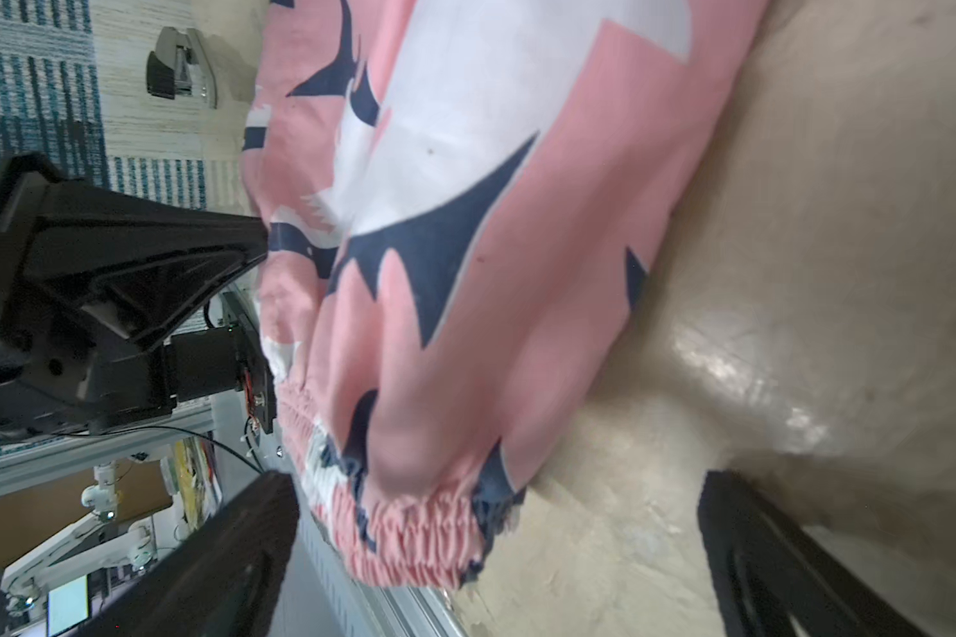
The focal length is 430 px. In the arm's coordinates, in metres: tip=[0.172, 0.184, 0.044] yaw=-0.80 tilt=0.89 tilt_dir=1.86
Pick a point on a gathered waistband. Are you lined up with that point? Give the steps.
Gathered waistband: pixel (422, 532)
Where the gripper would land if it went straight down: (509, 497)
Offset right in the picture ≈ -0.015 m
Offset up in the picture ≈ -0.010 m
Picture right, in the arm's axes = (cos(yaw), sin(yaw)) = (cos(-0.80), sin(-0.80)) = (0.697, -0.717)
Picture up, in the arm's axes = (-sin(yaw), cos(yaw)) = (0.717, 0.697)
Move = offset right × picture right + offset up × picture up = -0.015 × (0.697, -0.717) + (-0.010) × (0.717, 0.697) = (-0.018, 0.004) m
New position = tip + move = (0.172, 0.184) + (-0.018, 0.004) = (0.154, 0.188) m
Length of the move = √((-0.018)² + 0.004²) = 0.018 m
Lined up (within 0.02 m)? 0.018 < 0.02, so yes
